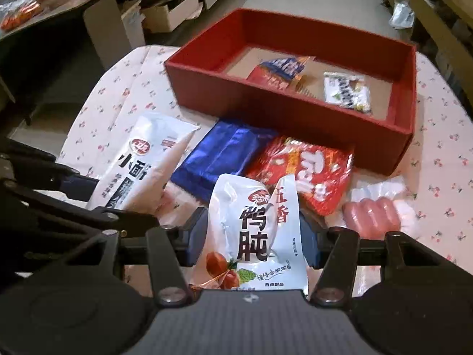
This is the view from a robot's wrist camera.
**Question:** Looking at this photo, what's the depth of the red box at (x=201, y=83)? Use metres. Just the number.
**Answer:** 0.296

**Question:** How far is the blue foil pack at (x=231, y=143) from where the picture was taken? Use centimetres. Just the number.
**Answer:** 28.1

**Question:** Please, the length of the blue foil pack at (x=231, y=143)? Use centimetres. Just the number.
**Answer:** 9.7

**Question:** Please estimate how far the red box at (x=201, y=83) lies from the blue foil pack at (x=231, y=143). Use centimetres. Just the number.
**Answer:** 8.0

